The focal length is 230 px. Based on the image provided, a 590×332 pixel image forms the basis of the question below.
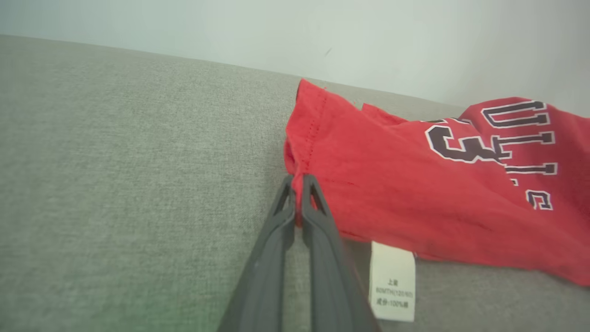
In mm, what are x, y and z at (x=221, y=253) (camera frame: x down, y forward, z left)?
(37, 108, 36)

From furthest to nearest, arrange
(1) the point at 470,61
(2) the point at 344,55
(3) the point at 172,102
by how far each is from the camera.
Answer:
(1) the point at 470,61 > (2) the point at 344,55 > (3) the point at 172,102

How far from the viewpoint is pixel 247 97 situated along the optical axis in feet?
0.71

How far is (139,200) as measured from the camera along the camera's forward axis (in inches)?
4.49

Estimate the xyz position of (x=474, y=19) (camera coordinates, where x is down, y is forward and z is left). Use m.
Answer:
(-0.355, 0.474, -0.401)

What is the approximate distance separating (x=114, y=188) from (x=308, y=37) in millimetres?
447

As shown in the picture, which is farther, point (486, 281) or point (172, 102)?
point (172, 102)

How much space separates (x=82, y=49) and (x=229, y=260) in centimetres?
27.9

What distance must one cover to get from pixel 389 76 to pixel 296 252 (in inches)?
21.47

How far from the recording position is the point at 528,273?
157mm

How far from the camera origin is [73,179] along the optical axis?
11.2cm

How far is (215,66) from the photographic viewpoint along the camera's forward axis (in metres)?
0.26

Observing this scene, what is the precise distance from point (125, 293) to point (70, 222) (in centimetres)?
4.5

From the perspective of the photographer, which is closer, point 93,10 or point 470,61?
point 93,10

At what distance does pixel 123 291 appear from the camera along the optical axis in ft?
0.29

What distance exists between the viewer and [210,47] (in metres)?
0.41

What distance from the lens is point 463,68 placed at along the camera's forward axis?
55.4 cm
